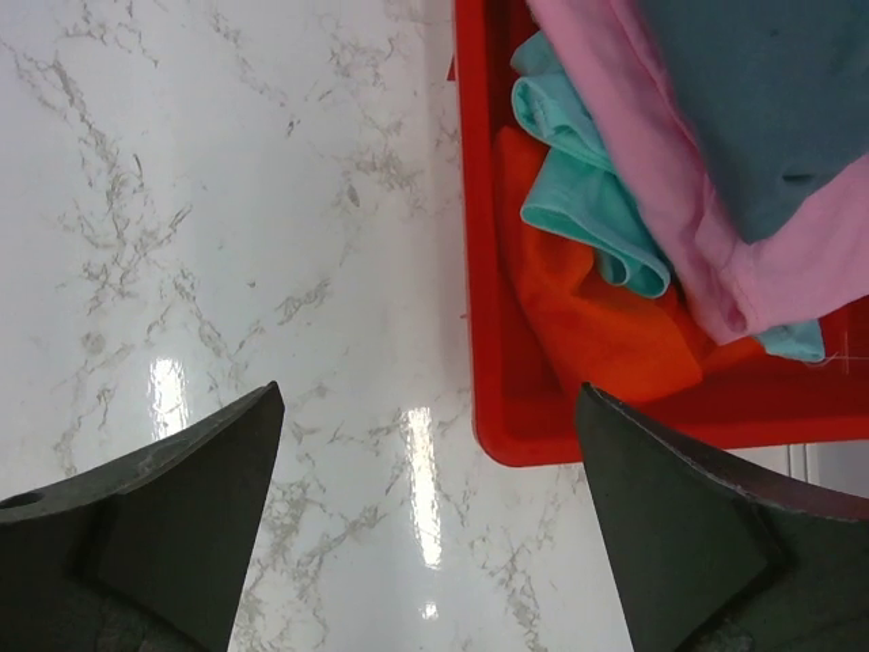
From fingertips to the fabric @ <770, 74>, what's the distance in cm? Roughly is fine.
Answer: 21 cm.
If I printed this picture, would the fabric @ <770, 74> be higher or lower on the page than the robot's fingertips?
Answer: Higher.
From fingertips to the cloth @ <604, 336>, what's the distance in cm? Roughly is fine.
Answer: 15 cm.
